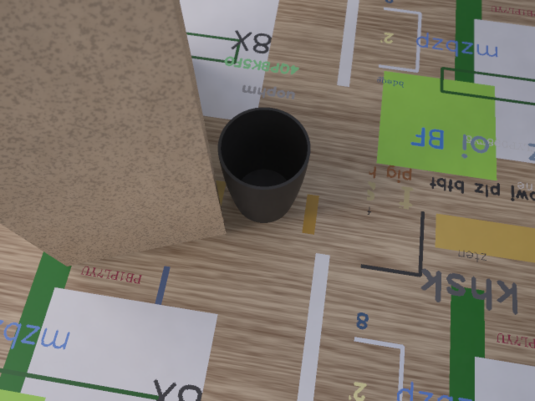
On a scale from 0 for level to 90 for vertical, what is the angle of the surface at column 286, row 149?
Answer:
Approx. 85 deg.
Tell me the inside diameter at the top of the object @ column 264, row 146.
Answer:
Approx. 0.043 m.
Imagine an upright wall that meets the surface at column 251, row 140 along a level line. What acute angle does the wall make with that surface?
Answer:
Approx. 4 deg.
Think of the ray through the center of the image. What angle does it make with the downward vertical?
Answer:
Approx. 22 deg.
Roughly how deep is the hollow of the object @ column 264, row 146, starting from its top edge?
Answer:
Approx. 0.061 m.
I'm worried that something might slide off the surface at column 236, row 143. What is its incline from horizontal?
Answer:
Approx. 87 deg.
